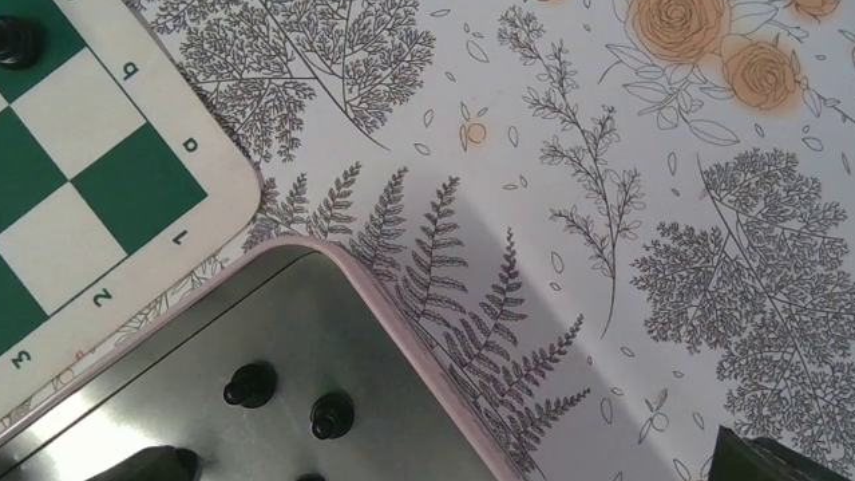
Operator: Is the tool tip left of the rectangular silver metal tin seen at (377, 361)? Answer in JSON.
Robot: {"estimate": false}
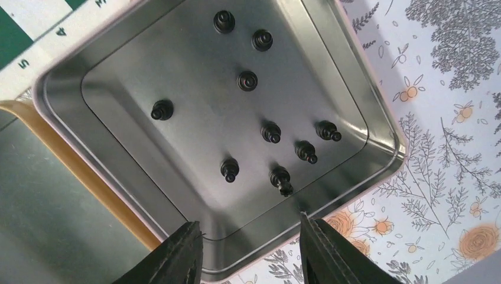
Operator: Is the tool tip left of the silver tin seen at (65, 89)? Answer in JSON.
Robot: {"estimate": false}
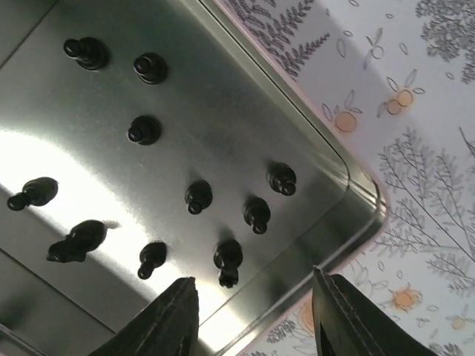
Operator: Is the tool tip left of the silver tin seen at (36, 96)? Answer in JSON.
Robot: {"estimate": false}
